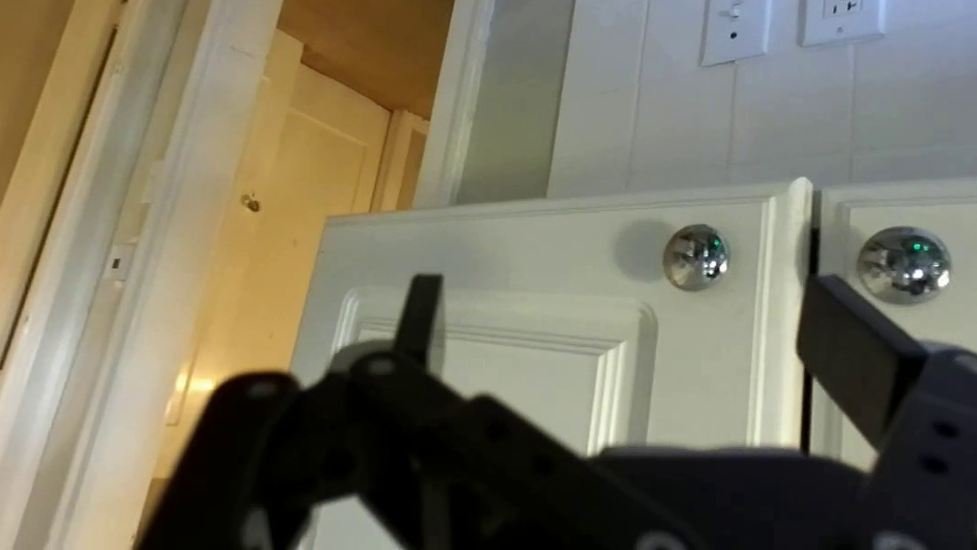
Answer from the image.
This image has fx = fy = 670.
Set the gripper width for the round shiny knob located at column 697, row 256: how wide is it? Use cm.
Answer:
2.9 cm
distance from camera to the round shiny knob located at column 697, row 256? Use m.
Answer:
0.289 m
